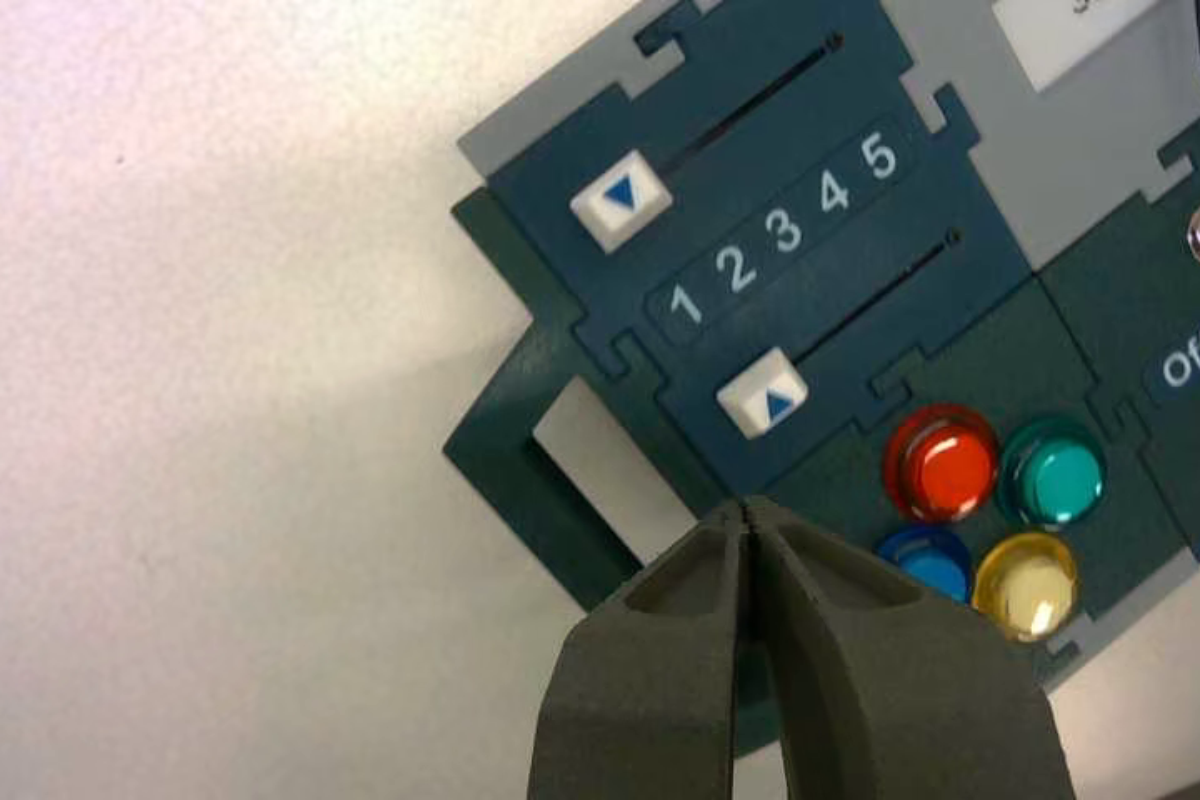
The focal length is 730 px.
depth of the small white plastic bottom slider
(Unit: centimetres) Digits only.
16.6
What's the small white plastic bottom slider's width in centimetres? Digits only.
1.9
